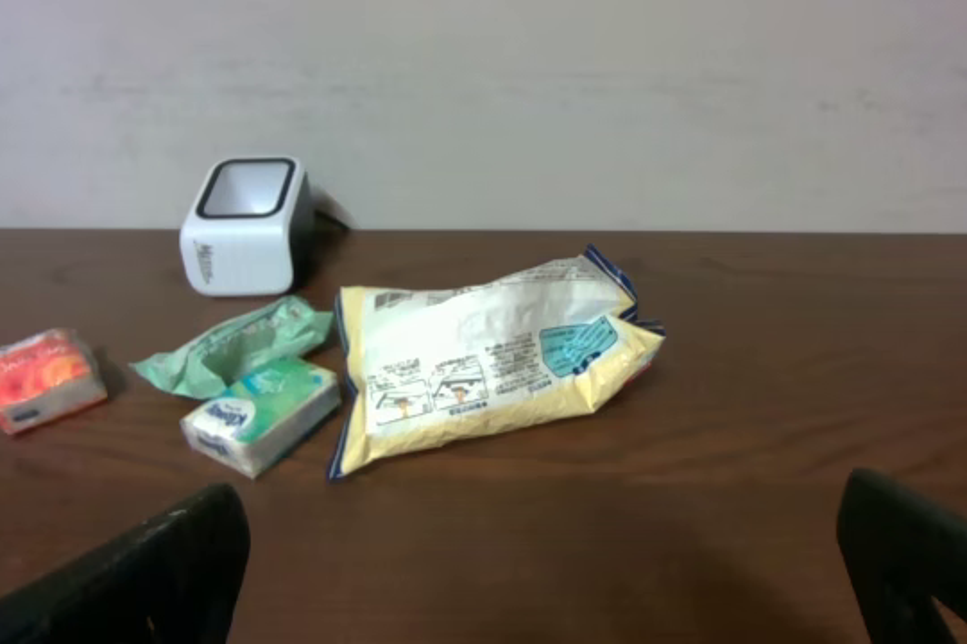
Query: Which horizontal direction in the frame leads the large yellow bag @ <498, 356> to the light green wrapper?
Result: Left
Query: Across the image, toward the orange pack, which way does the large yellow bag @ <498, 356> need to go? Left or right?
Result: Left
